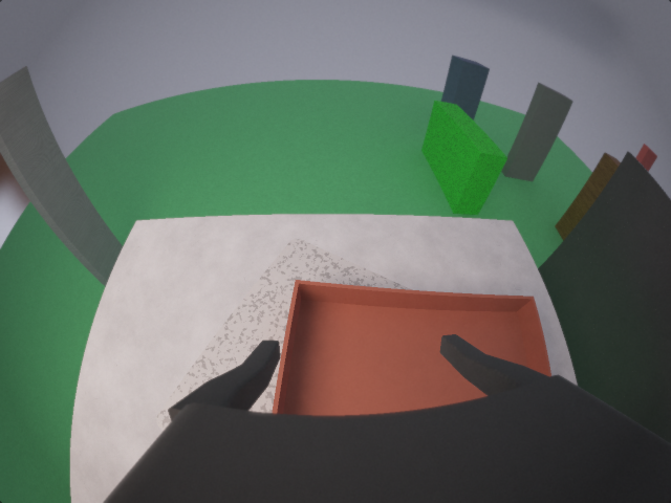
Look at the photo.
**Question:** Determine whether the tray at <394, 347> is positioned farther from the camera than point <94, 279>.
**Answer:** No

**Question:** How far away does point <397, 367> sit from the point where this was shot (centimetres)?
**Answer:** 25.8

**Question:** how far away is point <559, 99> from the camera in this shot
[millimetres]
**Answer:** 1394

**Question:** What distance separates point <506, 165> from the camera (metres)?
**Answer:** 2.101

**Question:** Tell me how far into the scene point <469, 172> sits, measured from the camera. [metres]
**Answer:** 1.482

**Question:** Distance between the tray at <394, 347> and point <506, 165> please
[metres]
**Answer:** 2.641

